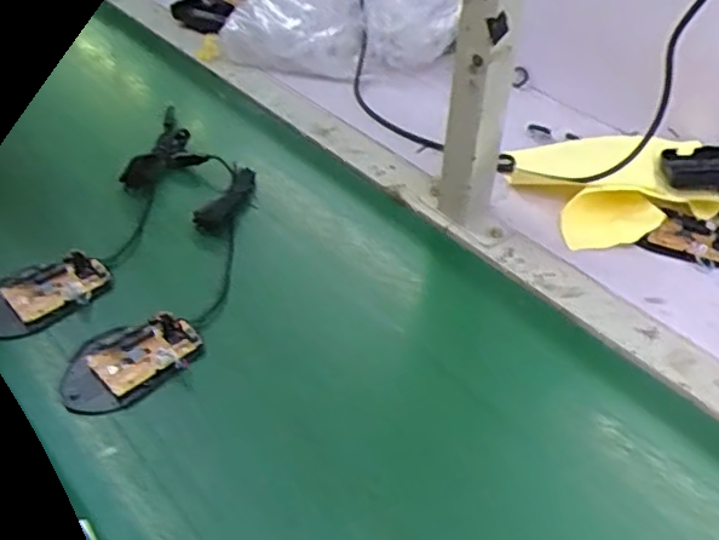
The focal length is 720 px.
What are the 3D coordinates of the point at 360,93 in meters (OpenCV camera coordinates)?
(0.001, -0.223, 0.911)

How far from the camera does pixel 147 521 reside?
1.560 feet

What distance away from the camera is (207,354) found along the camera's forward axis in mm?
593

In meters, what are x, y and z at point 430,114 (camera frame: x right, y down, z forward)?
(0.093, -0.203, 0.941)

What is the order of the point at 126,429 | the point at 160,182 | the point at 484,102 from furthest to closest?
the point at 160,182
the point at 484,102
the point at 126,429

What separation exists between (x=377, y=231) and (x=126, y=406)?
11.54 inches

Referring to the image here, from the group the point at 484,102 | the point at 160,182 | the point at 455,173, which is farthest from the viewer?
the point at 160,182

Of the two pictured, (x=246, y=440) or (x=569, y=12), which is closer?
(x=246, y=440)

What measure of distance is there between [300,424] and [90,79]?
29.48 inches

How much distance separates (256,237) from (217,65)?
1.480 feet

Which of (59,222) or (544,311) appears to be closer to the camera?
(544,311)

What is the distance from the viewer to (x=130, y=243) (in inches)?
26.98

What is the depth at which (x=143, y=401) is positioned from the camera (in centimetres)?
54.4

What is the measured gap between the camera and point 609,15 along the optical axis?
89.1 centimetres

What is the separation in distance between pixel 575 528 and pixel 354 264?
11.84 inches

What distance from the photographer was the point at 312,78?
96.8 cm

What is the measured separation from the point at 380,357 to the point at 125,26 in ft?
2.617

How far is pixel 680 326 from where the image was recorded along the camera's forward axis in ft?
2.031

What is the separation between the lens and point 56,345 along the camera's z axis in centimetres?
57.7

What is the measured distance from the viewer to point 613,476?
0.494 m

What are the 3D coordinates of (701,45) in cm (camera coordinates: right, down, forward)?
(32.8, -21.5, 68.9)

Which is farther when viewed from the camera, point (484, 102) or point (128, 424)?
point (484, 102)

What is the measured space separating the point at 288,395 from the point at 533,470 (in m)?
0.195
